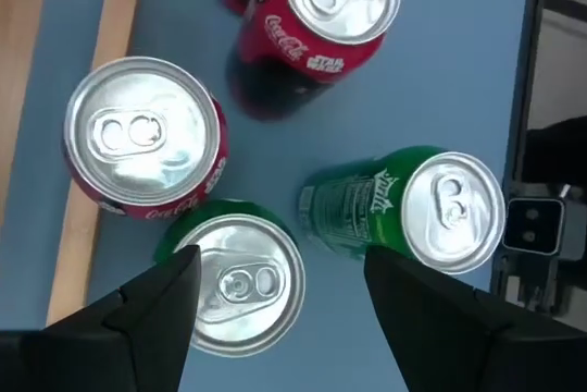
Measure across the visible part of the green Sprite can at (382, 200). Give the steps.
Actual size ≈ 12.0 cm
Edges: (303, 187), (503, 220)
Apparent size = √((503 - 303)² + (220 - 187)²) = 203 px
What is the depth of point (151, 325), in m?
0.07
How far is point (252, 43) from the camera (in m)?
0.18
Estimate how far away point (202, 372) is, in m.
0.25
